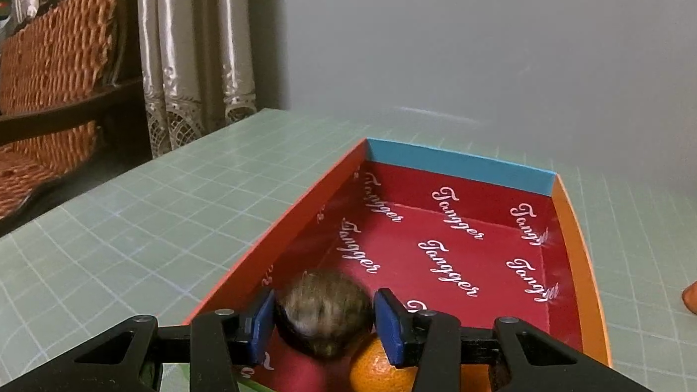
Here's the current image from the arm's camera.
To place the red-lined box at (450, 172) at the brown fuzzy fruit at (323, 306), the robot would have to move it horizontally to the left in the image.
The vertical direction in the picture that takes the red-lined box at (450, 172) to the brown fuzzy fruit at (323, 306) is down.
Compared with the red-lined box at (450, 172), the orange at (378, 378) is, in distance from the camera, closer.
Considering only the image's vertical axis, the way the brown fuzzy fruit at (323, 306) lies from the orange at (378, 378) is up.
the red-lined box at (450, 172) is the destination; in depth from the camera, the brown fuzzy fruit at (323, 306) goes farther
